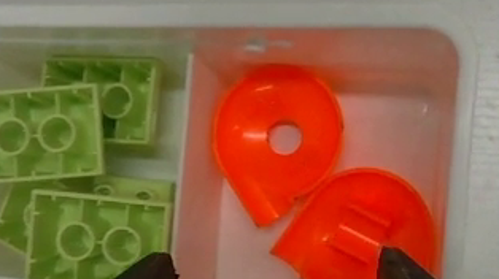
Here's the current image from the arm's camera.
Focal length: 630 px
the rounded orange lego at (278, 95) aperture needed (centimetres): 5
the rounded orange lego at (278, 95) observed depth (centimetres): 22
